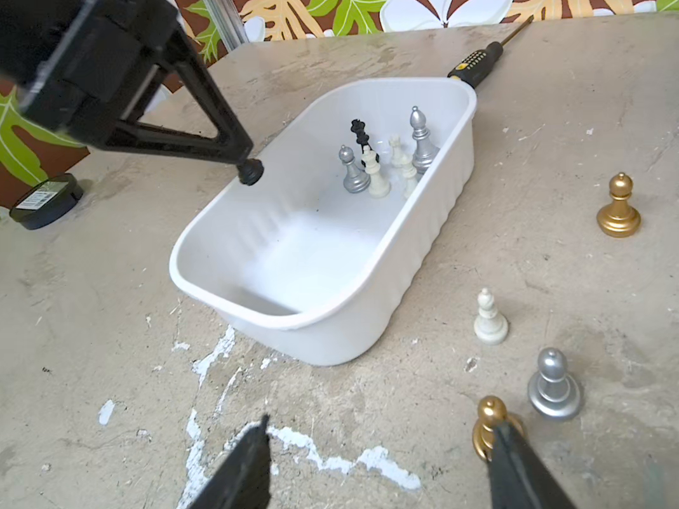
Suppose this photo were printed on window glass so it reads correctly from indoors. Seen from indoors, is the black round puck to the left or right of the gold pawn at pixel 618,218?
left
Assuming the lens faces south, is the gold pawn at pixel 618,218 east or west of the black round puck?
west
